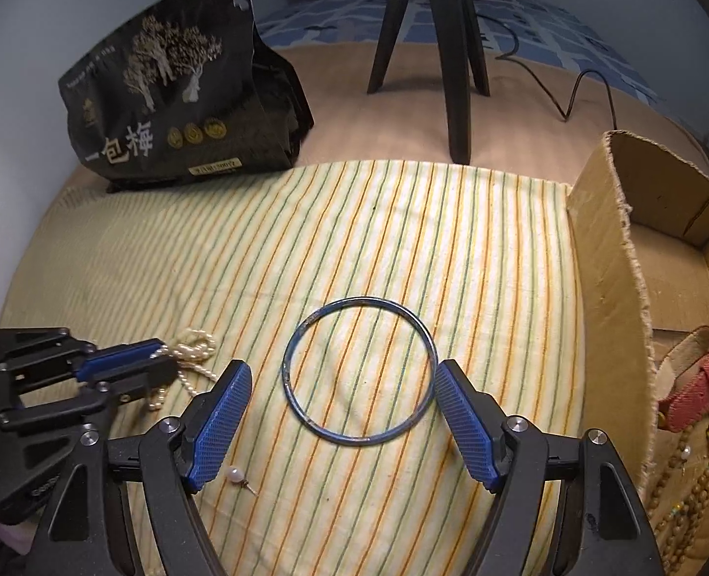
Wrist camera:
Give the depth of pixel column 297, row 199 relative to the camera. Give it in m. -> approx. 0.179 metres
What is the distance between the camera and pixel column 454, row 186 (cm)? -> approx. 16.7 centimetres
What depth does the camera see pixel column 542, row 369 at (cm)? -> approx. 11.6 centimetres
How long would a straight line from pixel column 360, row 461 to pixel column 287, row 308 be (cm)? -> approx. 8.1 centimetres
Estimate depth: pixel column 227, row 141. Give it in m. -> approx. 0.167 metres
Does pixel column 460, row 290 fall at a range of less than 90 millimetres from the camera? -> no
